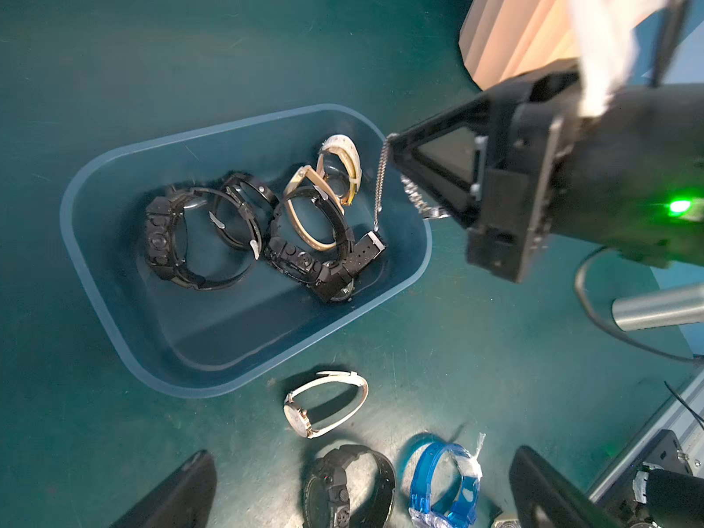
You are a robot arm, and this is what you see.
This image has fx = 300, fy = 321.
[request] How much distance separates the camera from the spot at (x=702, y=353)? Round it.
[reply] 18 in
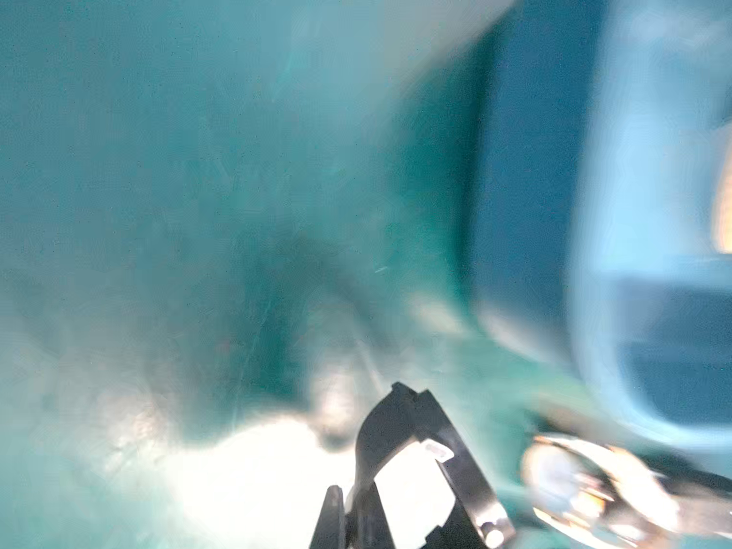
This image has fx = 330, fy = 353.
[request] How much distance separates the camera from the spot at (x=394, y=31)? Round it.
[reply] 5 in
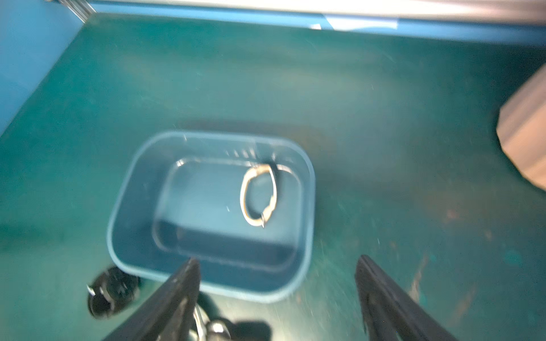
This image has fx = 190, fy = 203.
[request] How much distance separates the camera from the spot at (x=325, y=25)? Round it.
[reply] 15 in
